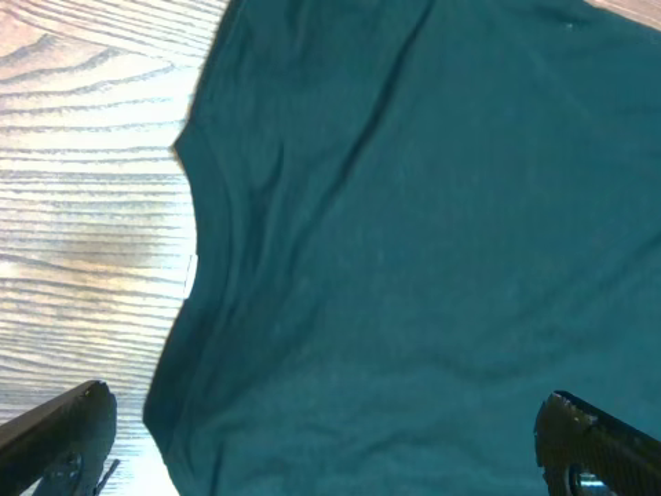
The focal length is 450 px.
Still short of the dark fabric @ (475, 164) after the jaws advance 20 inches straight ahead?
no

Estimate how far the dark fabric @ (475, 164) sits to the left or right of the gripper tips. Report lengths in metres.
right 0.104

